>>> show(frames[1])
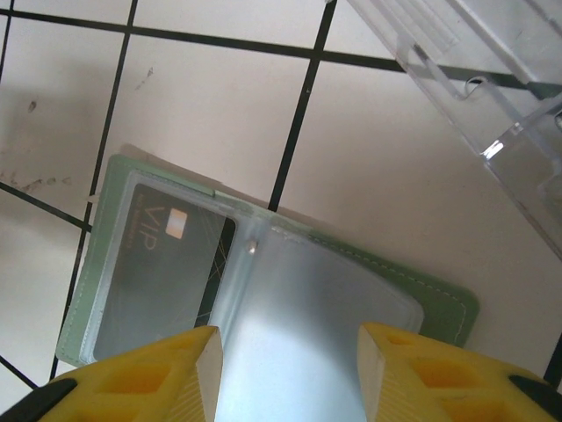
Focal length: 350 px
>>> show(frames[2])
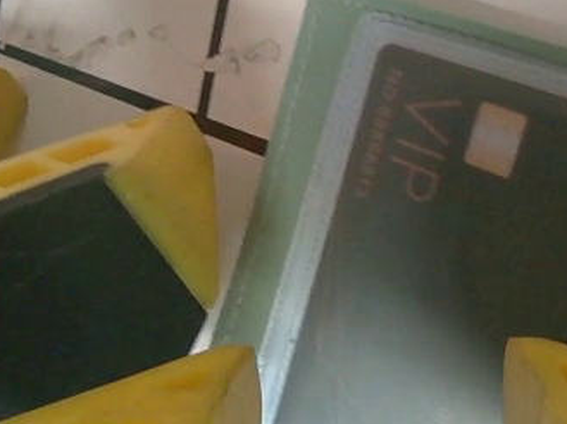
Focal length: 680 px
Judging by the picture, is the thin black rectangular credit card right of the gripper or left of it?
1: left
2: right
2

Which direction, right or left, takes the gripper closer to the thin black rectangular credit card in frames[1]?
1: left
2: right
1

